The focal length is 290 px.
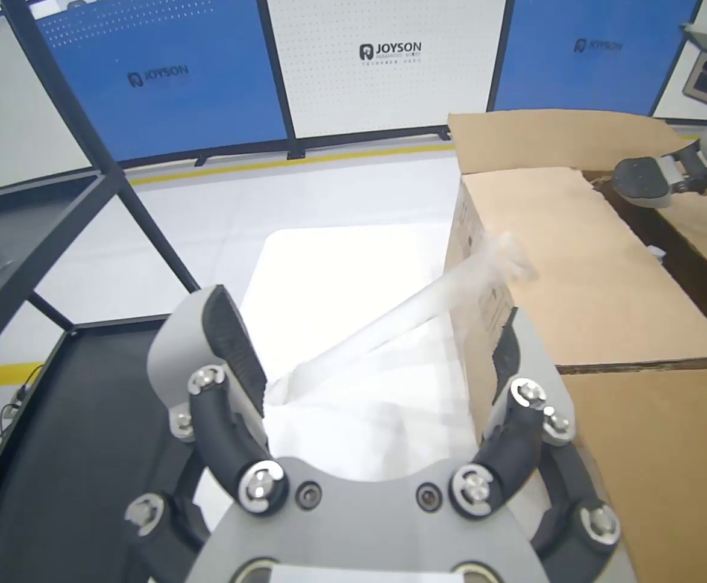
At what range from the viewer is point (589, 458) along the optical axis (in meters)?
0.126

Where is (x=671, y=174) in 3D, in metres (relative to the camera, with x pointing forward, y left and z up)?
(0.207, -0.264, 0.098)

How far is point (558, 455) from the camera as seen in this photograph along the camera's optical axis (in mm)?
73

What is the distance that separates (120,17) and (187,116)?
24.67 inches

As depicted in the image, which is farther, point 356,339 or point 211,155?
point 211,155

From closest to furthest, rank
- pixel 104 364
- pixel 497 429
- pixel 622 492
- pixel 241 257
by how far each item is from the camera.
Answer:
pixel 497 429
pixel 622 492
pixel 104 364
pixel 241 257

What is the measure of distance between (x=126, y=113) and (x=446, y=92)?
226.8 cm

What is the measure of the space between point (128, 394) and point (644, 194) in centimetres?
83.4

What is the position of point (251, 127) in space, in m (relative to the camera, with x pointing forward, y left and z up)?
(2.137, 0.758, 1.221)

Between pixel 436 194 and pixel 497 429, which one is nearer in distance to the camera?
pixel 497 429

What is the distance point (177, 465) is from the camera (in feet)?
0.237

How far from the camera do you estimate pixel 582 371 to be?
15.1 cm

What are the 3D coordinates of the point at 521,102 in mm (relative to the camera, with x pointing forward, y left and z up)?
(1991, -1217, 1387)

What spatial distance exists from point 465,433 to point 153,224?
583mm

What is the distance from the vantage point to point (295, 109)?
204.9 cm

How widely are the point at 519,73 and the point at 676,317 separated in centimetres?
246.4

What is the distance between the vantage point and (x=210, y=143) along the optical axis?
2.203 metres

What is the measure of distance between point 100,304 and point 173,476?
168.8 centimetres

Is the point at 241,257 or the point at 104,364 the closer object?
the point at 104,364

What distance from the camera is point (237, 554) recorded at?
5.1 cm

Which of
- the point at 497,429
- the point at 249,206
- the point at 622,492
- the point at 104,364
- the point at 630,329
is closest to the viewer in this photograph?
the point at 497,429

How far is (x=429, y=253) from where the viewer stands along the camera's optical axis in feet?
1.519

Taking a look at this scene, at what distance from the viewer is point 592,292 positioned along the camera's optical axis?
18.2 cm
